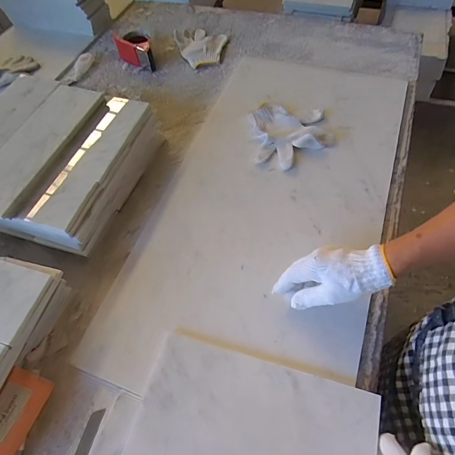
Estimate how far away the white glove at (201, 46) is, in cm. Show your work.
Edge pixels: (174, 40), (228, 40)
Physical span ≈ 14.6 cm
Span in pixels = 228 − 174 = 54 px
Focal length ≈ 340 px
Distance from the camera = focal length × physical span ÷ span in pixels = 340 × 14.6 ÷ 54 = 91.9 cm
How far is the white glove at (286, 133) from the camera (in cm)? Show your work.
Edge pixels: (253, 136), (333, 136)
Physical span ≈ 16.3 cm
Span in pixels = 333 − 253 = 80 px
Distance from the camera = focal length × physical span ÷ span in pixels = 340 × 16.3 ÷ 80 = 69.3 cm
